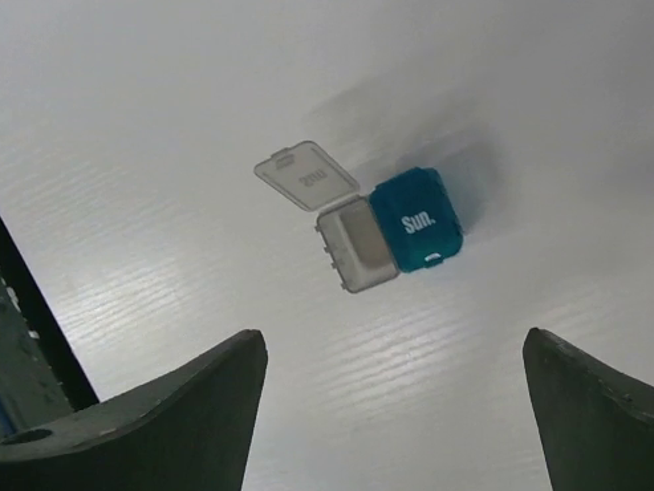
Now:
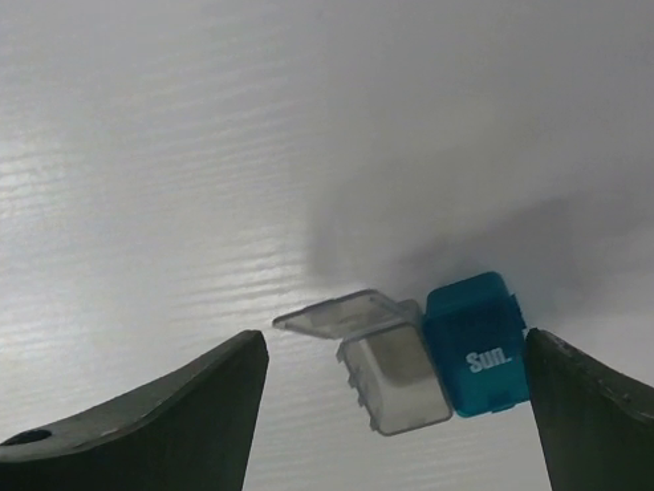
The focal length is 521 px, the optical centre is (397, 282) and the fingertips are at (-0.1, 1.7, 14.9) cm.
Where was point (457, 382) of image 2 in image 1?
[399, 245]
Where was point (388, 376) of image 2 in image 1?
[360, 258]
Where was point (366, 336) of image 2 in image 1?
[336, 211]
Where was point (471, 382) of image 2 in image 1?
[409, 244]
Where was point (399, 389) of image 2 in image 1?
[368, 269]
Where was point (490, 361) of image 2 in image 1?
[419, 223]
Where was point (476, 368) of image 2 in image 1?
[410, 229]
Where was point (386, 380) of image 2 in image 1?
[359, 261]
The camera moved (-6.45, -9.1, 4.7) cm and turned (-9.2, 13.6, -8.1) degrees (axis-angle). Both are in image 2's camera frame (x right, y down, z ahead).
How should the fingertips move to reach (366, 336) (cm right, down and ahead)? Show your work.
Match in image 1: (336, 211)
Lens distortion: small
Without the rotation = (336, 211) rotated by (9.2, -13.6, 8.1) degrees = (218, 98)
Disparity in y = 98 - 336 = -238 px
Pixels from centre = 98 - 282 = -184 px
Depth = (focal length × move down - pixels from centre × move ahead) / disparity = (521 × (-9.1) - (-184) × 4.7) / (-238) = (-4741.1 - (-864.8)) / (-238) = -3876.3 / (-238) = 16.3 cm
Right of the camera = (x - centre x) × depth / focal length = (366 - 397) × 16.3 / 521 = -1.0 cm
Down from the camera = (y - centre y) × depth / focal length = (336 - 282) × 16.3 / 521 = 1.7 cm
Offset = (right, down, depth) - fingertips = (-1.0, 1.7, 16.3) - (-0.1, 1.7, 14.9) = (-0.9, 0.0, 1.4) cm
Would the fingertips close on that exact spot? maybe
